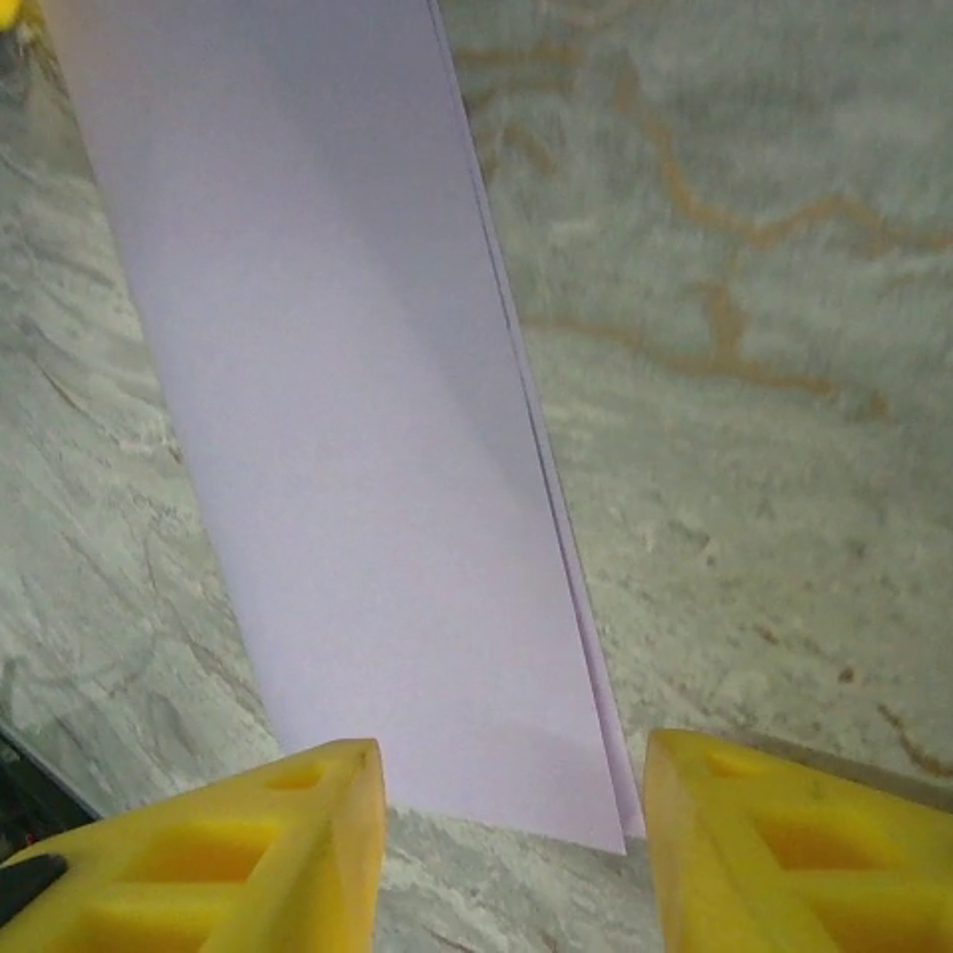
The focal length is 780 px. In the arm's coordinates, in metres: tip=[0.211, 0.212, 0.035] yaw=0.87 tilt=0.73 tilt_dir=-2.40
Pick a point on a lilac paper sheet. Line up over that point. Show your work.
Lilac paper sheet: at (280, 149)
Where the gripper would land: (619, 685)
Gap right in the image ≈ -0.062 m
Gap up in the image ≈ 0.072 m
Image right, in the arm's axes = (cos(yaw), sin(yaw)) = (cos(0.87), sin(0.87)) = (0.645, 0.764)
Image up, in the arm's axes = (-sin(yaw), cos(yaw)) = (-0.764, 0.645)
Move = gap right × image right + gap up × image up = -0.062 × (0.645, 0.764) + 0.072 × (-0.764, 0.645) = (-0.095, -0.001) m
Goal = tip + move = (0.211, 0.212) + (-0.095, -0.001) = (0.116, 0.211) m
Distance to move = √((-0.095)² + (-0.001)²) = 0.095 m
Lined up already (within 0.02 m)? 0.095 ≥ 0.02, so no
